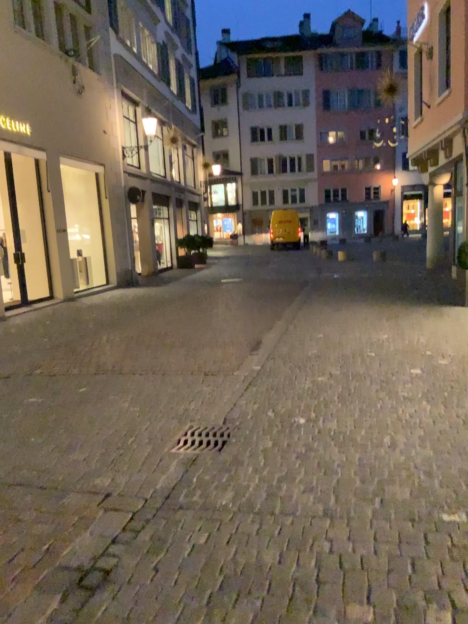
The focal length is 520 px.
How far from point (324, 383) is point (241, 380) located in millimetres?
791

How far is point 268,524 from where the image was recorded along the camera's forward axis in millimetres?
2438

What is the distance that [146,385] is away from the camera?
16.0 feet

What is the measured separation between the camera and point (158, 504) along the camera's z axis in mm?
2705

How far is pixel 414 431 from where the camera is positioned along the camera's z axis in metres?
3.39

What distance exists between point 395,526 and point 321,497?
0.42 m

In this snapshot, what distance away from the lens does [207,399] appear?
14.5ft

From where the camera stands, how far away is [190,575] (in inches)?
83.0

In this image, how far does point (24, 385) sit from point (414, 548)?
397 centimetres

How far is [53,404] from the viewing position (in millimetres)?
4391

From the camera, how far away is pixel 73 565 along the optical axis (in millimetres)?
2236

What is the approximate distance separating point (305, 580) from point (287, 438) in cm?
144

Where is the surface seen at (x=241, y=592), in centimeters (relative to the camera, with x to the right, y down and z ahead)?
(3, 110, 198)

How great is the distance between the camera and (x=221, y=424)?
382 centimetres

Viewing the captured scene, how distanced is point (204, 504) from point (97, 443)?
118 centimetres

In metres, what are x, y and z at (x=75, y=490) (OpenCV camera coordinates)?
(-0.89, 1.04, 2.91)

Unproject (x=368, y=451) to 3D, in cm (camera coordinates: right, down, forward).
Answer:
(82, 89, 315)
